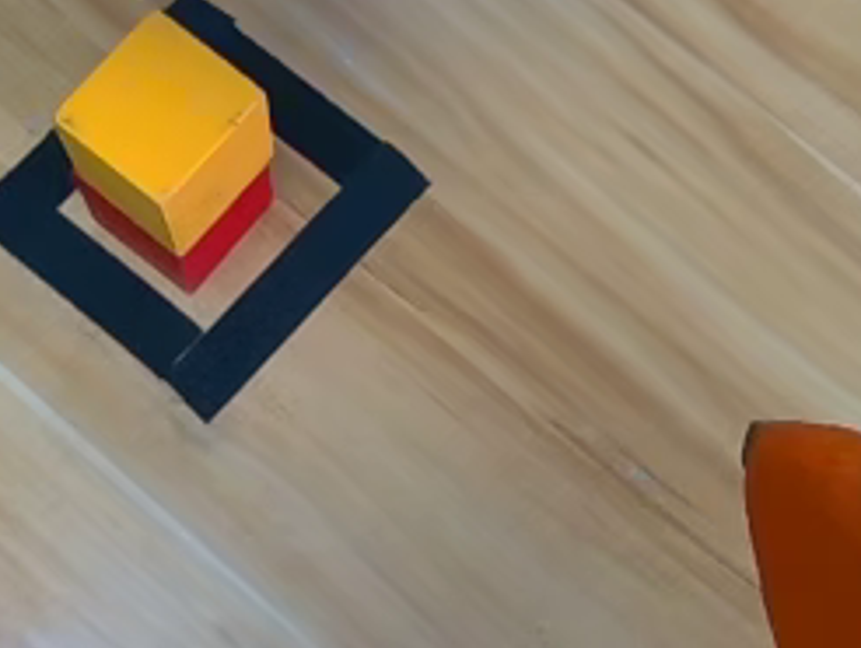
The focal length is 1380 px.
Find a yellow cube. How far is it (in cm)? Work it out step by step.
Position in the image: (169, 138)
Opposite edges: (98, 66), (237, 195)
Size in pixels = √((237 − 98)² + (195 − 66)²) = 190 px
True size ≈ 5.0 cm
Distance = focal length × true size / size in pixels = 1380 × 5.0 / 190 = 36.3 cm
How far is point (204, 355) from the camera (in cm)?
41.5
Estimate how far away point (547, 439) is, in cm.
40.8
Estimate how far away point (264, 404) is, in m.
0.412
